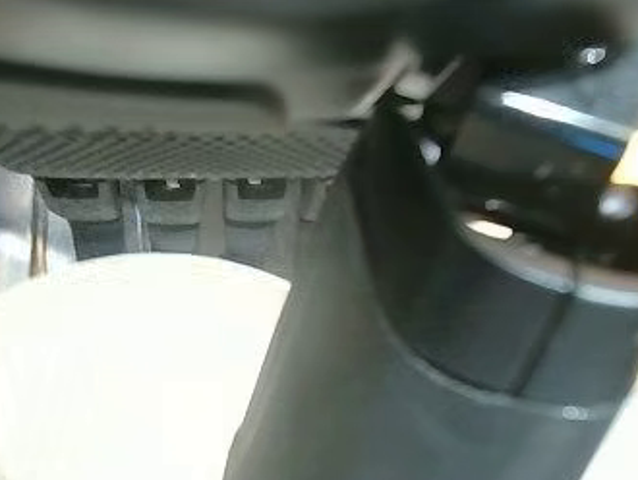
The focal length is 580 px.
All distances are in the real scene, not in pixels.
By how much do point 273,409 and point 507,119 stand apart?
38 mm

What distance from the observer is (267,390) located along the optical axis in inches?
2.74

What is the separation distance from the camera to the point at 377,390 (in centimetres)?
5.5

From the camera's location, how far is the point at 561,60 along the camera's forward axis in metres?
0.054

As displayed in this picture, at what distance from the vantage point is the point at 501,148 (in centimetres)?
5.4

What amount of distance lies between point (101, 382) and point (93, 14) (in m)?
0.149

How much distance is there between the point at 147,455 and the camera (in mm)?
174

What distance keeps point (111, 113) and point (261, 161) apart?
32 mm

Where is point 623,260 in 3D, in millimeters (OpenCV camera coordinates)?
(25, 2, 52)

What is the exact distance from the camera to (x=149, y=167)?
0.087m

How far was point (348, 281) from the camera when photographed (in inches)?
2.31

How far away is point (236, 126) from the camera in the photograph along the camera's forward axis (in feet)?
0.217

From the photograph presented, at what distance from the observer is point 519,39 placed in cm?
5.2

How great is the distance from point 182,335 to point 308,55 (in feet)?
0.474

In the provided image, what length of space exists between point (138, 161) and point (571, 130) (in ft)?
0.182

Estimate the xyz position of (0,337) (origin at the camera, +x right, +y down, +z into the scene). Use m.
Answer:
(-0.092, 0.028, 0.159)

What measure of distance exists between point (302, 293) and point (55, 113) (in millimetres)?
32

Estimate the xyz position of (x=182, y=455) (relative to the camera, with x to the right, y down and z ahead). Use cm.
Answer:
(-4.4, 6.9, 17.7)
